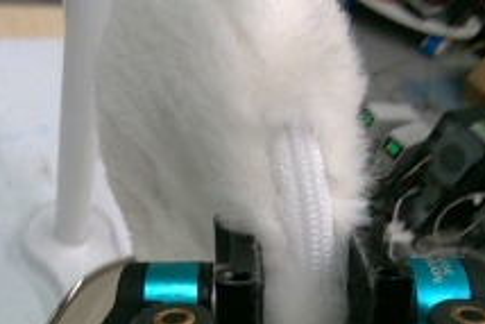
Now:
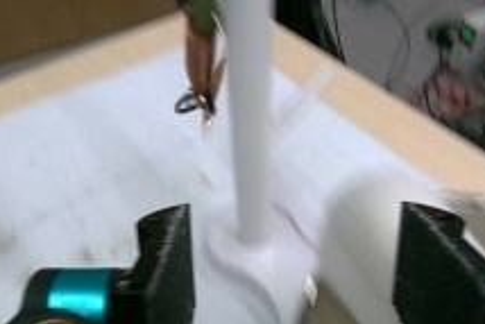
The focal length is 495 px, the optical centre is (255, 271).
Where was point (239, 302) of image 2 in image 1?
[34, 292]
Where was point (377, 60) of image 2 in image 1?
hidden
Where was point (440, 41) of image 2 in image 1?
hidden
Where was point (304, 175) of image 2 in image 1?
hidden
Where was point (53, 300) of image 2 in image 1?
moved
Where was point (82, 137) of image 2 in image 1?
out of view
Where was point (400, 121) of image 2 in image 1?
hidden
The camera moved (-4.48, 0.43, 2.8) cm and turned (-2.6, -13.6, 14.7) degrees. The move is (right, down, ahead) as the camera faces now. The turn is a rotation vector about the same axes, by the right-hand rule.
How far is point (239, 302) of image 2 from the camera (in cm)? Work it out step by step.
Match in image 1: (34, 292)
Lens distortion: small
Without the rotation = (34, 292) rotated by (2.6, 13.6, -14.7) degrees = (171, 306)
Disparity in x = 171 - 239 = -68 px
Pixels from centre = 171 - 255 = -84 px
Depth = (focal length * move right - pixels from centre * move ahead) / disparity = (495 * (-4.48) - (-84) * 2.8) / (-68) = (-2217.6 - (-235.2)) / (-68) = -1982.4 / (-68) = 29.2 cm
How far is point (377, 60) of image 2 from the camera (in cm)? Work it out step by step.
Match in image 1: hidden, so can't triangulate
Estimated depth: about 166.4 cm
